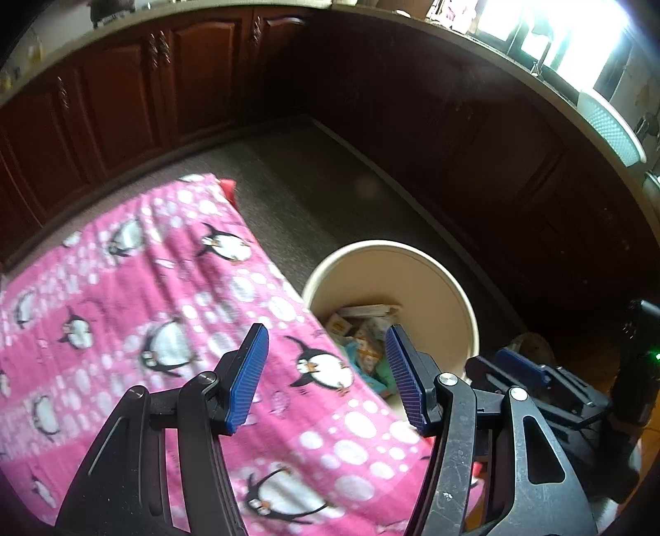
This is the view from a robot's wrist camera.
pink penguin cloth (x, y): (136, 289)
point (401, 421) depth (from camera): 167 mm
